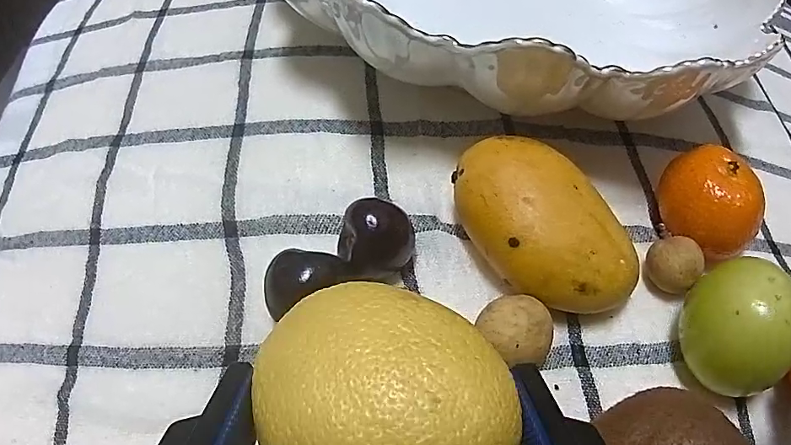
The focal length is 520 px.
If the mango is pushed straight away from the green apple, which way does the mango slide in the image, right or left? left
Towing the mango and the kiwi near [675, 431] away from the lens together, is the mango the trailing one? no
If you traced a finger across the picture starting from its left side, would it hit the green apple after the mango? yes
